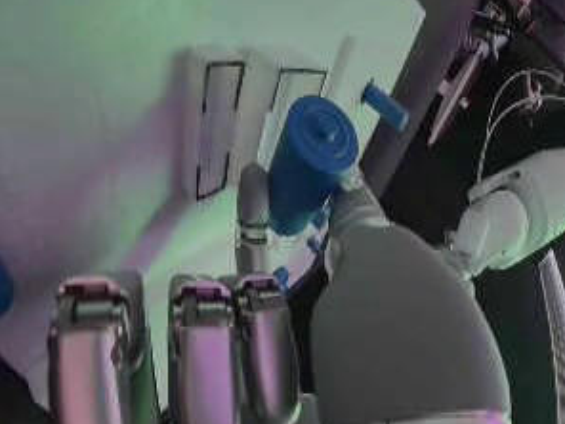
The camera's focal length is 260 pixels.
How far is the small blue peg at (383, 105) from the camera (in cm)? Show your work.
True size ≈ 4.4 cm
Edges: (365, 90), (407, 125)
Size in pixels = sqrt((407 - 365)^2 + (125 - 90)^2) = 55 px
Depth = focal length * true size / size in pixels = 260 * 4.4 / 55 = 20.8 cm
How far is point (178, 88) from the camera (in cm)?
8.9
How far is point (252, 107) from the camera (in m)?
0.107
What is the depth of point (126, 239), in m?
0.108
